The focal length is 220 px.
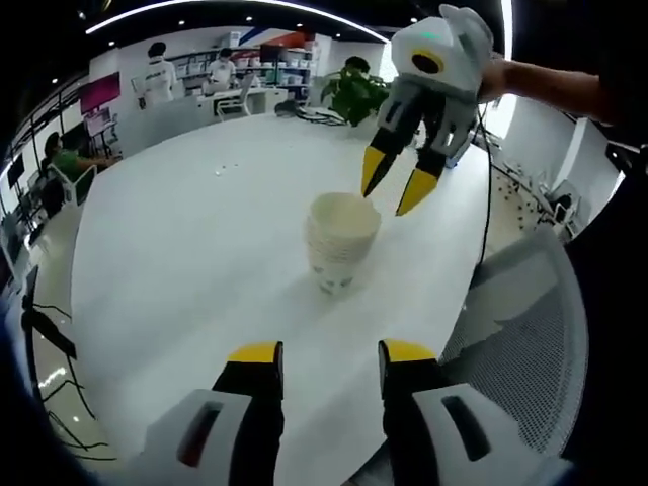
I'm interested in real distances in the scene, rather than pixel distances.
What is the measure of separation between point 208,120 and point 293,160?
8.180 feet

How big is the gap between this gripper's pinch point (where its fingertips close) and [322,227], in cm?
9.4

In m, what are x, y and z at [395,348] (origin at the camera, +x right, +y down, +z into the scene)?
(0.033, 0.054, 0.095)

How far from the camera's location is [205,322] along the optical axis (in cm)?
22.1

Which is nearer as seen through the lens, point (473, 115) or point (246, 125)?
point (473, 115)

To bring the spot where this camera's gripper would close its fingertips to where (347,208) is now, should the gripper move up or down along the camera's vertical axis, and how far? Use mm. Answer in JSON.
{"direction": "up", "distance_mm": 87}

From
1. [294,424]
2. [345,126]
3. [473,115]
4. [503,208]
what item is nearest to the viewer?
[473,115]

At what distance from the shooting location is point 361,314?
26.2cm

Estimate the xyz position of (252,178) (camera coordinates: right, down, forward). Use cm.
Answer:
(-18.1, -14.8, 46.6)

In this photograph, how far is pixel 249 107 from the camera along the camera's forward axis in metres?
2.66

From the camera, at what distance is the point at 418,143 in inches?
32.11

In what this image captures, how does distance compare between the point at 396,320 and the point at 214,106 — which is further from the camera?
the point at 214,106

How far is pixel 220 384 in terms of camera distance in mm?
60

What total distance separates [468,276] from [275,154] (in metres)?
0.58

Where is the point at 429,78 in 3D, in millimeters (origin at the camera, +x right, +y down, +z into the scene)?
(88, -143, 132)

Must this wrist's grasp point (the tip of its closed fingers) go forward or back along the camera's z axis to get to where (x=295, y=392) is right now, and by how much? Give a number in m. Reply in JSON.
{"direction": "forward", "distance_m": 0.059}

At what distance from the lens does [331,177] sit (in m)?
0.51

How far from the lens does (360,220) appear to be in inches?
8.97

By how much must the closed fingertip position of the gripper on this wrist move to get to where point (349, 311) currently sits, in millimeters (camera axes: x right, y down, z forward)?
(28, 38, 139)

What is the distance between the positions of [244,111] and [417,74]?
2540 millimetres

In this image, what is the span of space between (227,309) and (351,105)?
80.2 cm

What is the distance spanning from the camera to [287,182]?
0.47 m

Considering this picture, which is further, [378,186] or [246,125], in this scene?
[246,125]

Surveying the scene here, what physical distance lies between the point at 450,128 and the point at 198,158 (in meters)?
0.66

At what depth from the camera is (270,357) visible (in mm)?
84

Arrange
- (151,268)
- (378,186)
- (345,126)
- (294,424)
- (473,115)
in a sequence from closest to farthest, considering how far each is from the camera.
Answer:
1. (473,115)
2. (294,424)
3. (151,268)
4. (378,186)
5. (345,126)

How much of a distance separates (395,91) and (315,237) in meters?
0.17
